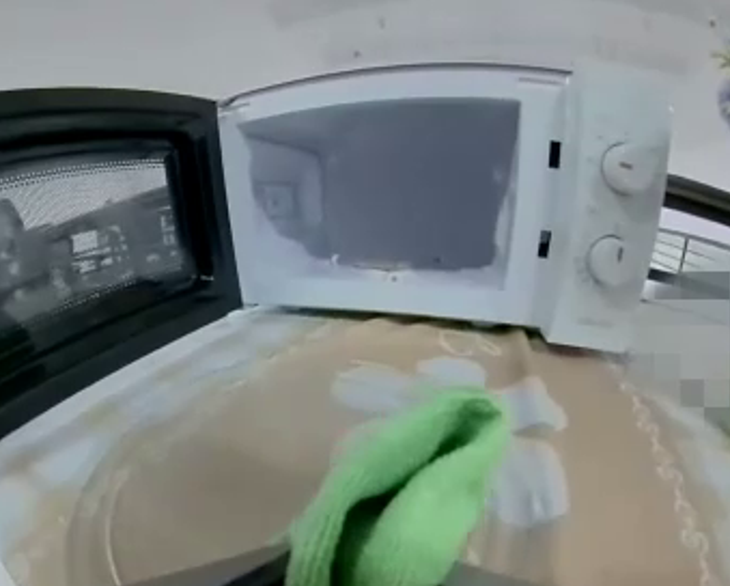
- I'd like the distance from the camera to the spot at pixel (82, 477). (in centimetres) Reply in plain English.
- It's about 12.8 centimetres away.
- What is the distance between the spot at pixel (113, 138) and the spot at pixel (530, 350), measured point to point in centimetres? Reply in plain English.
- Somewhere around 41.1 centimetres.
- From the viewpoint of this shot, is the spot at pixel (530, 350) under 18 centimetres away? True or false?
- False
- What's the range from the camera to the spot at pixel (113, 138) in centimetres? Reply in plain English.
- Roughly 22.8 centimetres from the viewpoint.
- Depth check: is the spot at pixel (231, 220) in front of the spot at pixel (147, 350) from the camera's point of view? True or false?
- False
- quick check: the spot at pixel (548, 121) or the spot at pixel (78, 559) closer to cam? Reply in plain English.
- The spot at pixel (78, 559), it seems.
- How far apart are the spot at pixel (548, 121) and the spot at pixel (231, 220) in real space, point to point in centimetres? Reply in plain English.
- Roughly 32.4 centimetres.
